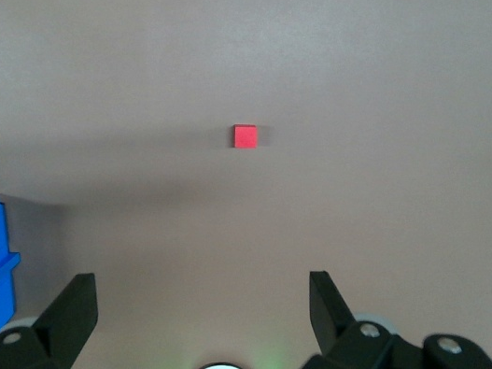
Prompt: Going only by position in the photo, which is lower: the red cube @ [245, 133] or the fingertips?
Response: the fingertips

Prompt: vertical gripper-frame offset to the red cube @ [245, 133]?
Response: 30mm up

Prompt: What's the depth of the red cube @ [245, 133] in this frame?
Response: 604mm

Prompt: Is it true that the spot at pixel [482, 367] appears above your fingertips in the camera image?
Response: no

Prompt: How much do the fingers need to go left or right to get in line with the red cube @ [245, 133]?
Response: 44mm right

